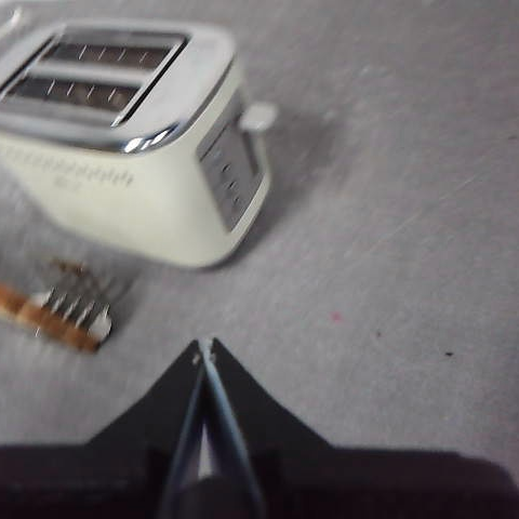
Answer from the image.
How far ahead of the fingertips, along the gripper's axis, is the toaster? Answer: 26.7cm
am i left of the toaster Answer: No
